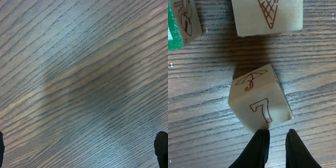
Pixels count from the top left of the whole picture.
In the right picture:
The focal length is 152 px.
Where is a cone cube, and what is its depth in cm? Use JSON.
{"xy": [281, 13], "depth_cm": 6.5}
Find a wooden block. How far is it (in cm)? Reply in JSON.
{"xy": [262, 23], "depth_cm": 6.6}
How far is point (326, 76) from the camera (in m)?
0.12
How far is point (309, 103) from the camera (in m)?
0.13
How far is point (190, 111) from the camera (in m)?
0.12
